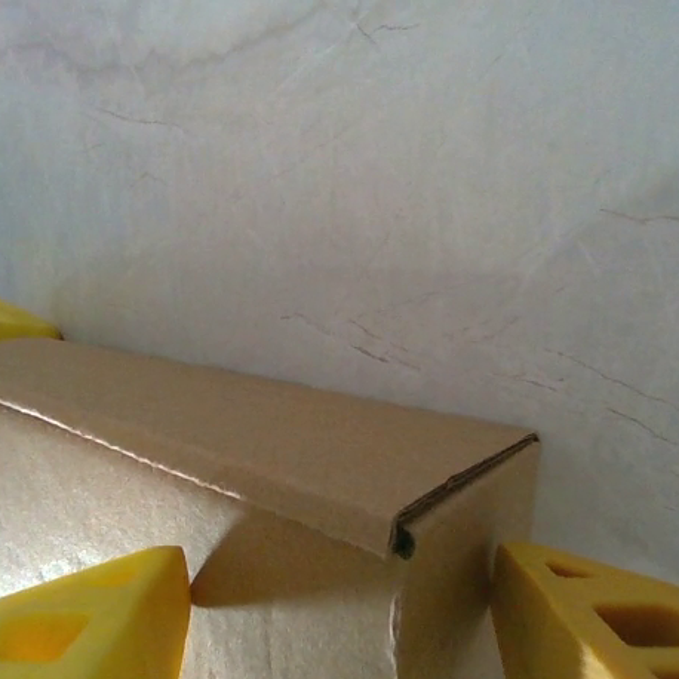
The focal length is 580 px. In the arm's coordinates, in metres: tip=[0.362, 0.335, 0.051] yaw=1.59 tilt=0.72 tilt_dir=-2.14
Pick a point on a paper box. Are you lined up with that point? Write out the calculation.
Paper box: at (233, 445)
Going straight down, the gripper lands at: (339, 577)
Offset right in the image ≈ -0.020 m
Offset up in the image ≈ 0.019 m
Image right, in the arm's axes = (cos(yaw), sin(yaw)) = (cos(1.59), sin(1.59)) = (-0.019, 1.000)
Image up, in the arm's axes = (-sin(yaw), cos(yaw)) = (-1.000, -0.019)
Move = offset right × image right + offset up × image up = -0.020 × (-0.019, 1.000) + 0.019 × (-1.000, -0.019) = (-0.019, -0.020) m
New position = tip + move = (0.362, 0.335) + (-0.019, -0.020) = (0.343, 0.315) m
Length of the move = √((-0.019)² + (-0.020)²) = 0.028 m
Lined up (within 0.02 m)? 0.028 ≥ 0.02, so no
